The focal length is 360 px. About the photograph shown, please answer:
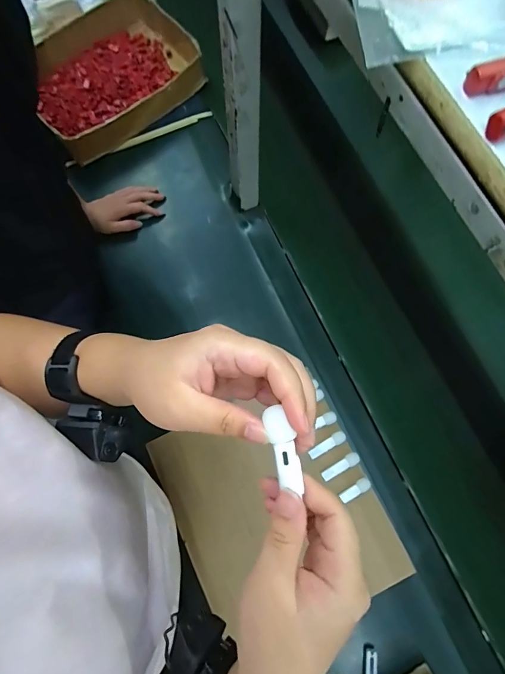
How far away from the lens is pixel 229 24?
0.462 metres

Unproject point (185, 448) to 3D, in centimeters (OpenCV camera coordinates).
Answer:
(-10.5, 17.8, 55.9)

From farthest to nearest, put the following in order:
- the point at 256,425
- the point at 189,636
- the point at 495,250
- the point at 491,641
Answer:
1. the point at 491,641
2. the point at 495,250
3. the point at 189,636
4. the point at 256,425

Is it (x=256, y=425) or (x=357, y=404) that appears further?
(x=357, y=404)

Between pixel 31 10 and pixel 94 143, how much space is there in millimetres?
440

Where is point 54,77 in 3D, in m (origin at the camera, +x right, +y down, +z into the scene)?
(-0.436, -0.568, 0.866)

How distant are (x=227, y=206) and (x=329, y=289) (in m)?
0.441

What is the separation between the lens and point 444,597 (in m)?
0.529

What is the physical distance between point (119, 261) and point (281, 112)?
451 millimetres

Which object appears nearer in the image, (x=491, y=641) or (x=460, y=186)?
(x=460, y=186)

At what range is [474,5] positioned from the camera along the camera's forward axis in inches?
10.94

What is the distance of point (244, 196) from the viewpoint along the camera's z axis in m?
0.709

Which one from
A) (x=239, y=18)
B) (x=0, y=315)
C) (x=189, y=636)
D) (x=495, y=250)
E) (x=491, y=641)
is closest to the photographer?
(x=189, y=636)

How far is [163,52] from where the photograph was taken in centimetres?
88.2

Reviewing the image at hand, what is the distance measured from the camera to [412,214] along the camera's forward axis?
0.923 metres

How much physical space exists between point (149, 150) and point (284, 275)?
424 mm

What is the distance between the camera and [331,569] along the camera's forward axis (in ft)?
0.600

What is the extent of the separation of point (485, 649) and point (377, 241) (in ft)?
2.810

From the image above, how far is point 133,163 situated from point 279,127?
327mm

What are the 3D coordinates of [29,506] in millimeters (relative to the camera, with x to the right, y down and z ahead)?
(-134, 103, 214)

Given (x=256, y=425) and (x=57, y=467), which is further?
(x=57, y=467)

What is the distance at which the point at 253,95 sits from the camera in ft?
1.769

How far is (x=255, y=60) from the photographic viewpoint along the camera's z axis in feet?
1.623
